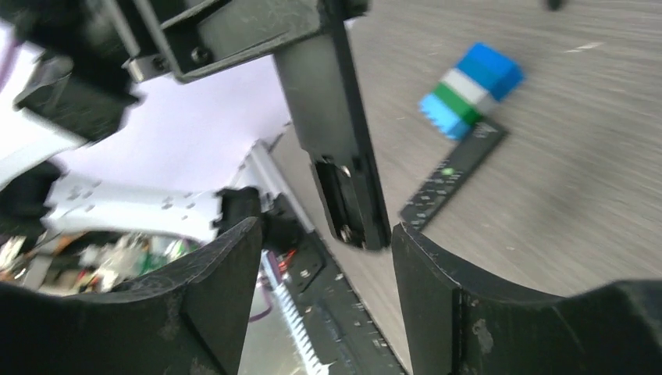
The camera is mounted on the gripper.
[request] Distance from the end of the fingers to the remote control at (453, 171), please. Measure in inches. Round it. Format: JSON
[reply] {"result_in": 11}
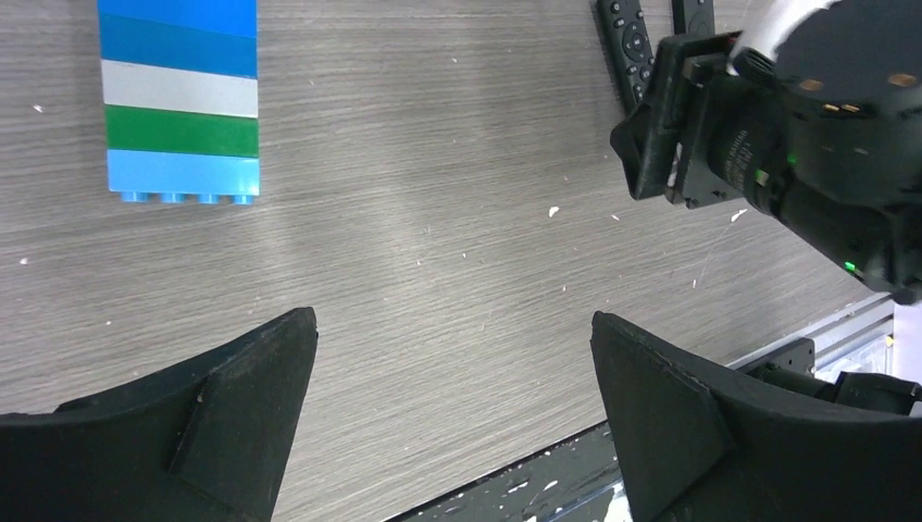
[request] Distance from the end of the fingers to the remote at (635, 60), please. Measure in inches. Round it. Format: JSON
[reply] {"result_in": 12}
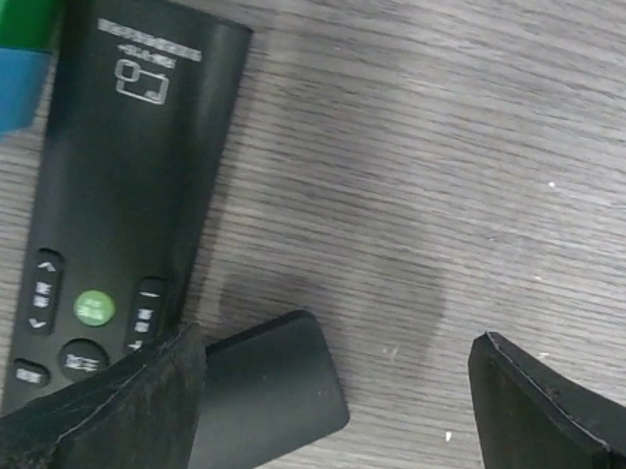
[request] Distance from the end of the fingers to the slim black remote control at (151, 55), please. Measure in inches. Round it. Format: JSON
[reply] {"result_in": 3}
